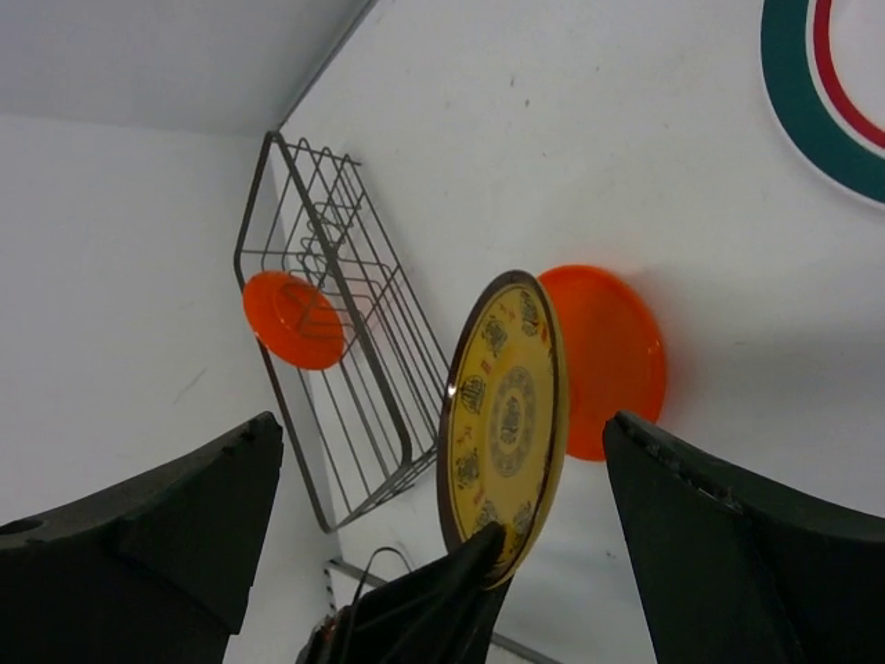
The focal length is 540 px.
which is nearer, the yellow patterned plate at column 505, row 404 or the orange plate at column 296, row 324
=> yellow patterned plate
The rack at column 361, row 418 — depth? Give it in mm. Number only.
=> 724
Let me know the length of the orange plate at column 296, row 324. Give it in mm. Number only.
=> 133
